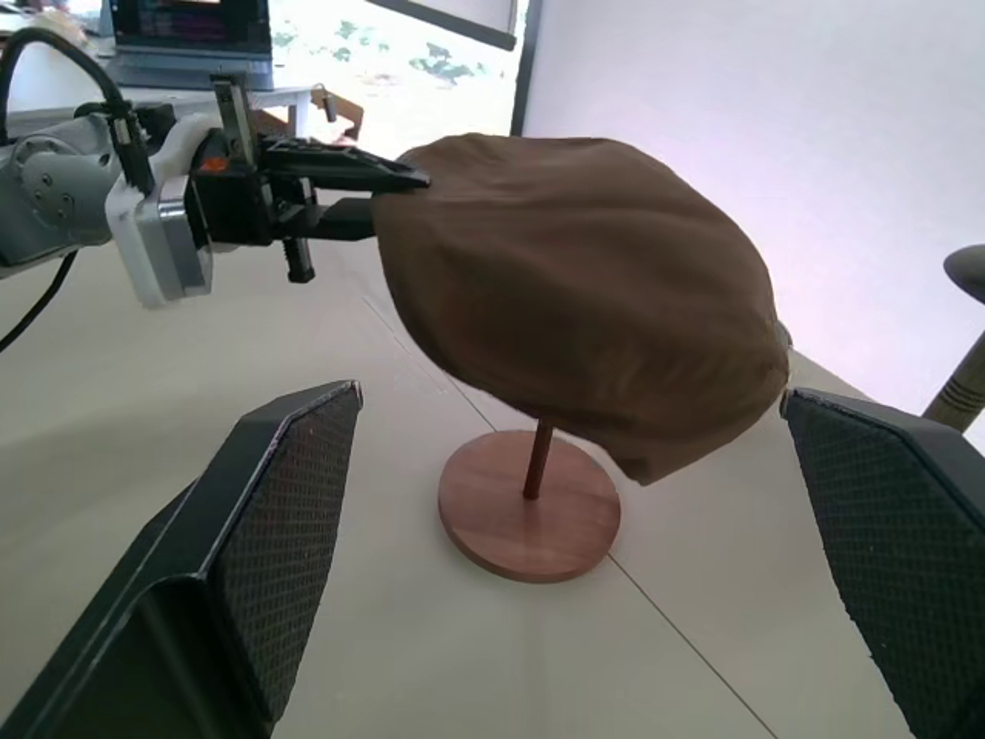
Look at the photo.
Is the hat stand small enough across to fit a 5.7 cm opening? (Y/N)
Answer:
N
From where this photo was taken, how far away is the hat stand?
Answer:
46.1 cm
